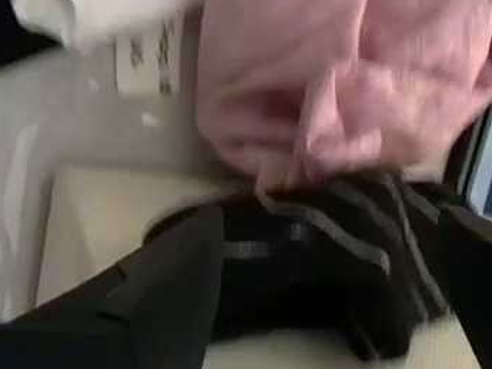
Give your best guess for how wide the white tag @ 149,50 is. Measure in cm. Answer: 3.3 cm
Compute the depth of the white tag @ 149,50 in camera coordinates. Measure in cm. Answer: 25.5 cm
